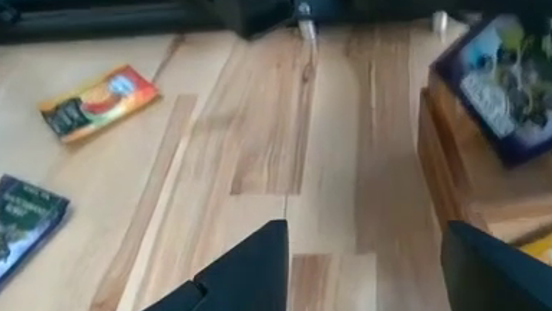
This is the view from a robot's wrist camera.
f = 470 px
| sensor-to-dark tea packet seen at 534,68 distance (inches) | 7.0 |
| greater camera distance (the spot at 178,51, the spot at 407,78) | spot at 178,51 |
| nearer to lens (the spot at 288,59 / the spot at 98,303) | spot at 98,303 |
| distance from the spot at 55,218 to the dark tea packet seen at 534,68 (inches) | 10.7 |
